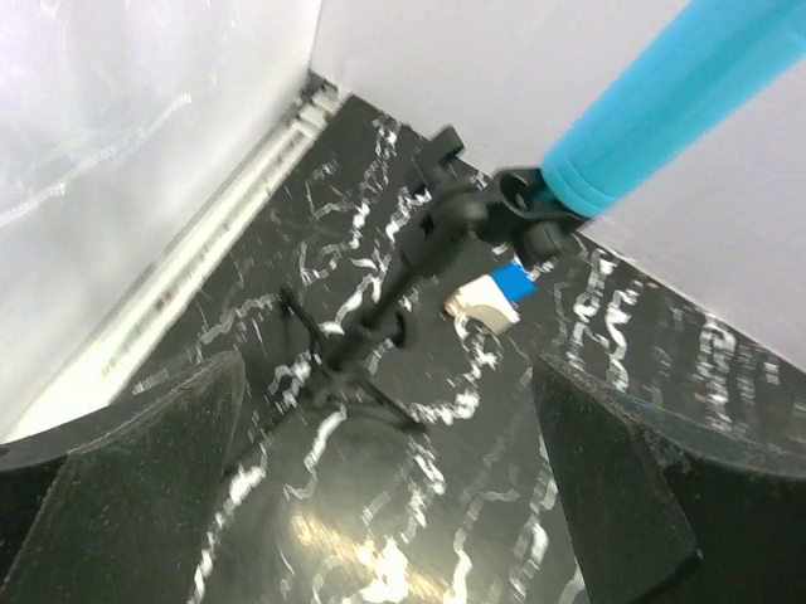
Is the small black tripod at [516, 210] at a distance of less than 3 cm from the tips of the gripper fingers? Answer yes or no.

No

